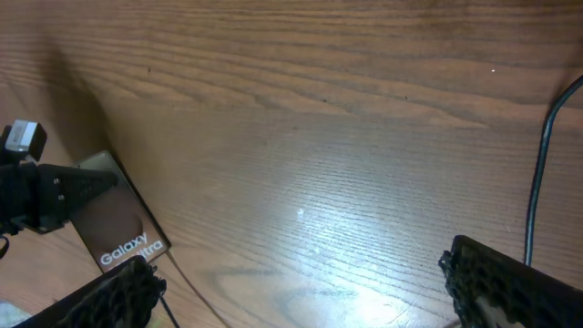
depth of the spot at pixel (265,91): 304 millimetres.
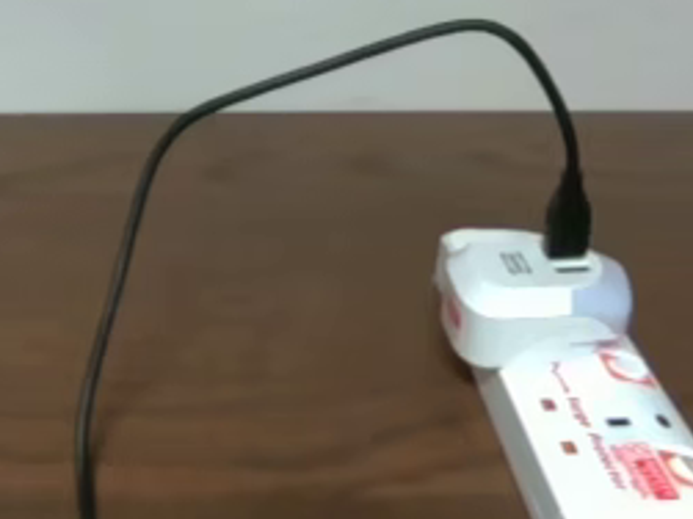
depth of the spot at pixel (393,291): 444 millimetres.
